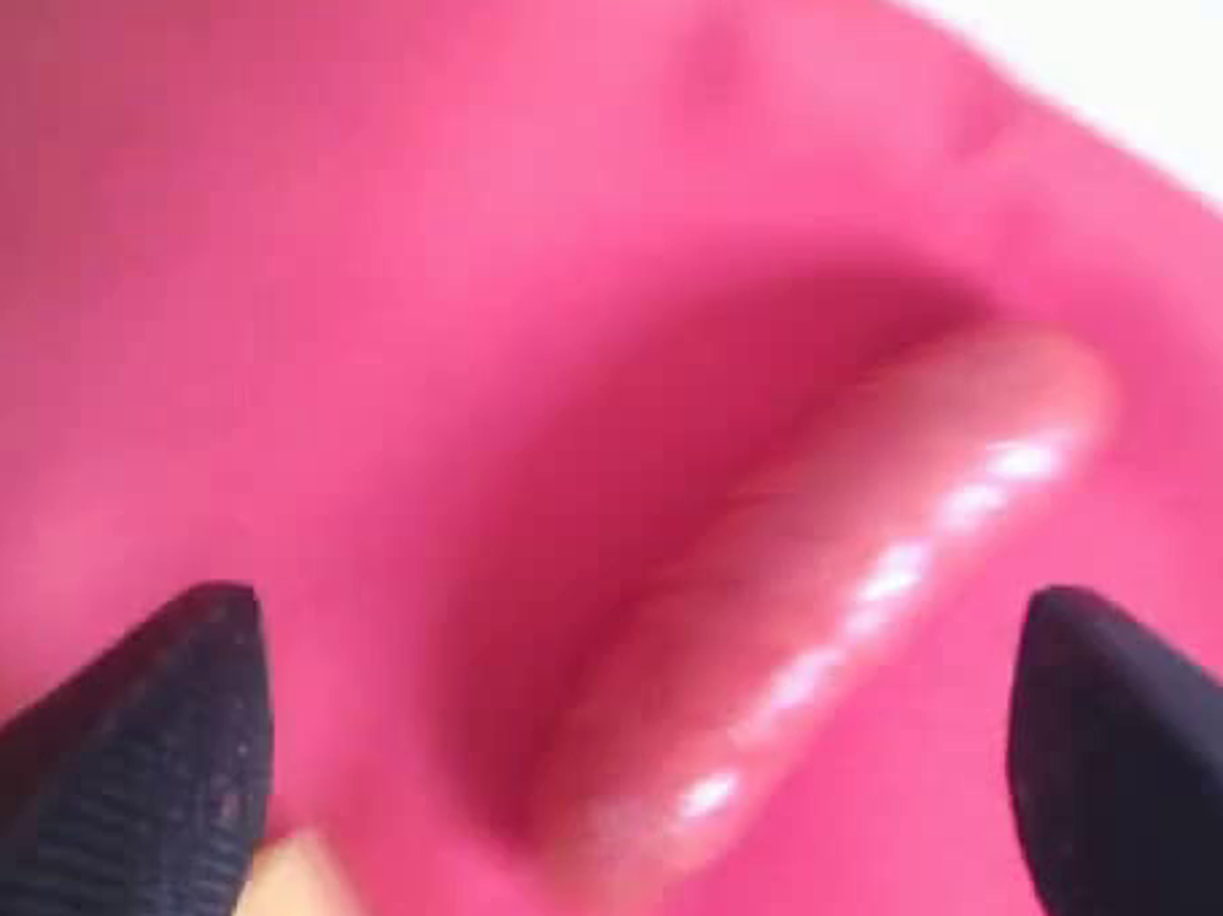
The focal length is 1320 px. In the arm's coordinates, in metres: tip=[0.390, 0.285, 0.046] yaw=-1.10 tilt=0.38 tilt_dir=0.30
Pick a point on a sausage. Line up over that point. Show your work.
Sausage: at (820, 591)
Spot straight below the gripper: (606, 563)
Gap right in the picture ≈ 0.025 m
Gap up in the picture ≈ 0.000 m
Picture right, in the arm's axes = (cos(yaw), sin(yaw)) = (cos(-1.10), sin(-1.10)) = (0.454, -0.891)
Picture up, in the arm's axes = (-sin(yaw), cos(yaw)) = (0.891, 0.454)
Move = gap right × picture right + gap up × picture up = 0.025 × (0.454, -0.891) + 0.000 × (0.891, 0.454) = (0.011, -0.022) m
Goal = tip + move = (0.390, 0.285) + (0.011, -0.022) = (0.401, 0.263) m
Length of the move = √(0.011² + (-0.022)²) = 0.025 m
Lined up to begin with (within 0.02 m)? 0.025 ≥ 0.02, so no
